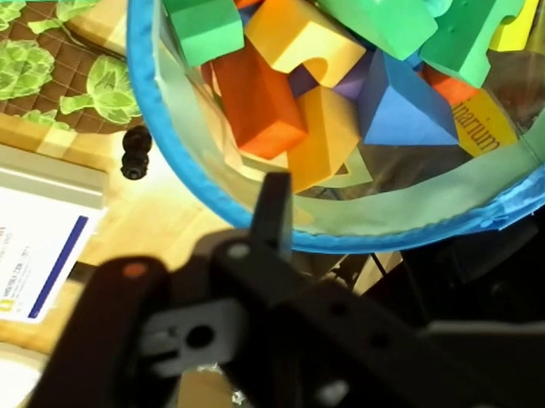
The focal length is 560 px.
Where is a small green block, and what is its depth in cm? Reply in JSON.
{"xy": [208, 29], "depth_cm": 33.1}
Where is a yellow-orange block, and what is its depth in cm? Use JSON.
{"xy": [298, 37], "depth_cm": 34.9}
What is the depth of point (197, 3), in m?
0.354
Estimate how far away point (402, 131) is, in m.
0.428
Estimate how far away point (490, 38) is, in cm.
41.3
